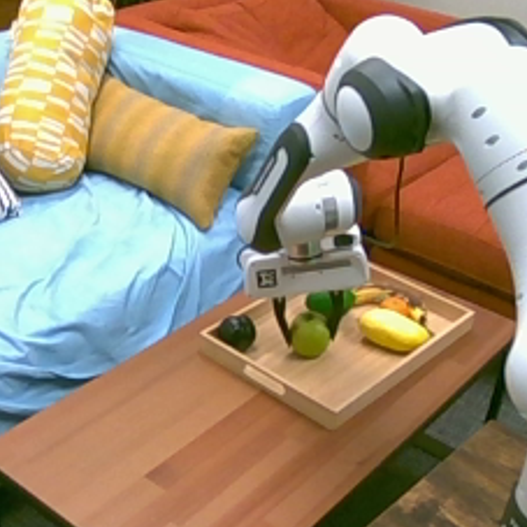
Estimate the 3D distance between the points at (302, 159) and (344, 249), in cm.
31.0
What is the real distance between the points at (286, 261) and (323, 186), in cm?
18.5
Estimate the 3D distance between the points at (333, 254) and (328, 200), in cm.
15.9
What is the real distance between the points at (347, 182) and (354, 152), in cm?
18.3
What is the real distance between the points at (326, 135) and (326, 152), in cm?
2.0
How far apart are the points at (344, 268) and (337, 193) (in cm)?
19.2
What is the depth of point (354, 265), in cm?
145.9
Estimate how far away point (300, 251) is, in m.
1.42
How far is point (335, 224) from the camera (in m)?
1.31
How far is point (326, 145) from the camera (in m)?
1.13
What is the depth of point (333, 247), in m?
1.43
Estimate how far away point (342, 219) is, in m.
1.31
